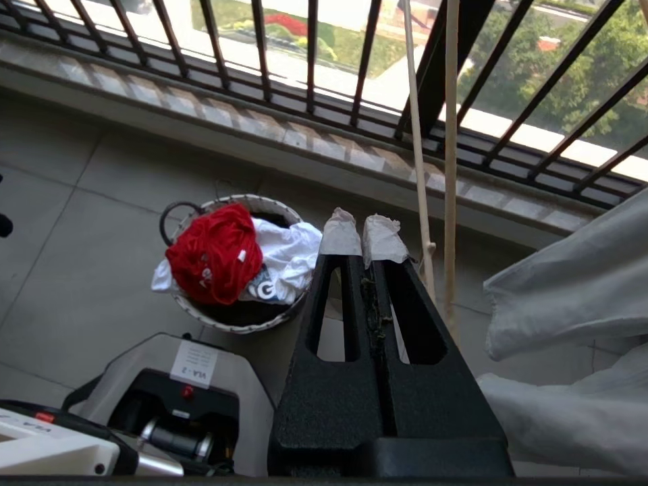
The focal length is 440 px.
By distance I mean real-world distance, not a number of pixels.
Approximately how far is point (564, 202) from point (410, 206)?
435 millimetres

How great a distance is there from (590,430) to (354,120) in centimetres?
93.8

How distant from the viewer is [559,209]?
1.249m

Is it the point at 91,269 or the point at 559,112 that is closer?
the point at 559,112

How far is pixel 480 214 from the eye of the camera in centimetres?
134.1

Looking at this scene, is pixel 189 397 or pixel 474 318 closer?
pixel 189 397

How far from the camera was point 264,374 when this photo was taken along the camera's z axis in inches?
54.76

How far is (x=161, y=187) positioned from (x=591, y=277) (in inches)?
52.77

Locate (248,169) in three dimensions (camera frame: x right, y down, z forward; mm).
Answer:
(-272, -260, 1576)

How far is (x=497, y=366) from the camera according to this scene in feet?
4.562

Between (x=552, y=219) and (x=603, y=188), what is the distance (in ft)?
0.520

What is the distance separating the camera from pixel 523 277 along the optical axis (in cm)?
91.7

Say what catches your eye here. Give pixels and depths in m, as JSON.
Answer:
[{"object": "basket", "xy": [235, 322], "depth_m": 1.149}, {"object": "red garment", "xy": [214, 253], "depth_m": 1.049}]

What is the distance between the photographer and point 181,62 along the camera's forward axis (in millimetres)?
1263

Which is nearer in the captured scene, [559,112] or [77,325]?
[559,112]

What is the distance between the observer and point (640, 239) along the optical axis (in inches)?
24.18

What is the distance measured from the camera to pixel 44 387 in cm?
139.4

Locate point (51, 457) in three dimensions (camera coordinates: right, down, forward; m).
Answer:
(-0.257, 0.202, 0.412)
